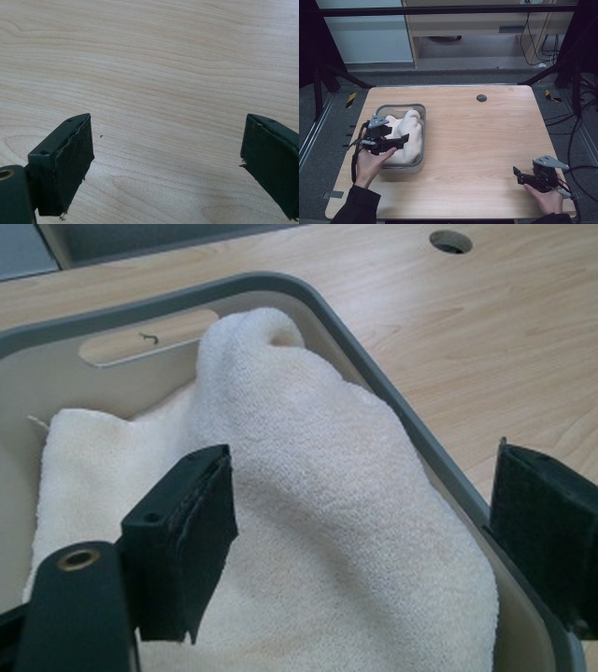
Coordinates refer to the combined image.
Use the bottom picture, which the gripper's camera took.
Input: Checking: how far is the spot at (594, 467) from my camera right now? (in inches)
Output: 11.2 inches
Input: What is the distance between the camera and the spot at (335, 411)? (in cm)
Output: 16.0 centimeters
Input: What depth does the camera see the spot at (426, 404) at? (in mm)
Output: 314 millimeters
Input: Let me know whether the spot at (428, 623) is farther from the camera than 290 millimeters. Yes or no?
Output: no
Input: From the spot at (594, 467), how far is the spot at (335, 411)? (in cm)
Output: 23.9 centimeters
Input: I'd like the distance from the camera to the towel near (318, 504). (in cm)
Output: 14.4 centimeters
